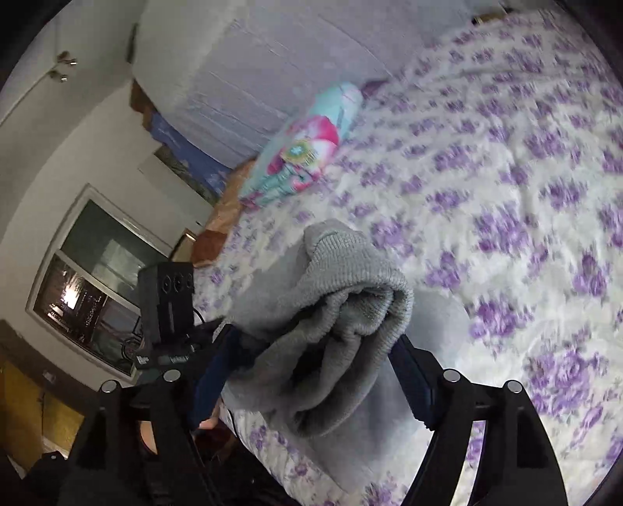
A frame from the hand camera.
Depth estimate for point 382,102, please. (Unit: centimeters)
From the viewpoint of this photo, point 382,102 is 57.0 cm away.

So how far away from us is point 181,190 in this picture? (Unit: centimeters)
Seen from the camera, point 181,190 lies at a depth of 167.7 cm.

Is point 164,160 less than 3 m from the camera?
Yes.

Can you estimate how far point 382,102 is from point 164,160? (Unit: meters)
The 3D distance between point 164,160 and point 382,102 comes to 1.762 m.

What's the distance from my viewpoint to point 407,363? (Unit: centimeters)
The estimated depth of point 407,363 from the camera is 8.5 cm.

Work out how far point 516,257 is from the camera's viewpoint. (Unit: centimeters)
The camera sees point 516,257 at a depth of 16.7 cm.

